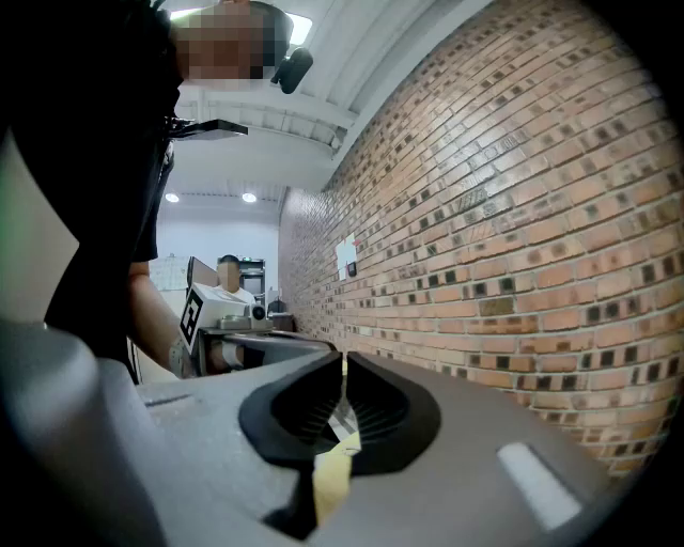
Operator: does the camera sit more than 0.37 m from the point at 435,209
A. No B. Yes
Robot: B
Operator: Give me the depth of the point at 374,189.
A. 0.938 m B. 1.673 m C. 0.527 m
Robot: A
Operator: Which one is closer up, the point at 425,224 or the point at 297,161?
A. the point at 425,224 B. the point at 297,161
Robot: A
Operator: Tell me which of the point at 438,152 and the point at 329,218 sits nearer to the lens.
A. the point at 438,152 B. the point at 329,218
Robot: A
